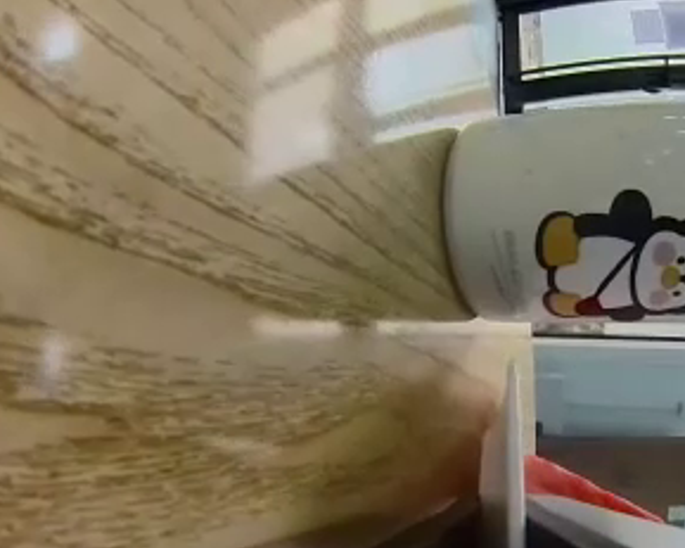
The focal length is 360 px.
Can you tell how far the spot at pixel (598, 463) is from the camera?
Estimated at 1.29 metres.
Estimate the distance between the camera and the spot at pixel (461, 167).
Roughly 0.10 metres.
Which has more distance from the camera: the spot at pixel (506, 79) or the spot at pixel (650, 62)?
It would be the spot at pixel (506, 79).
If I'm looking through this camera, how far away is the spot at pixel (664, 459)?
That's 1.07 metres.
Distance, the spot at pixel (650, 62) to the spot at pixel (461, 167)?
Straight line: 2.61 metres.
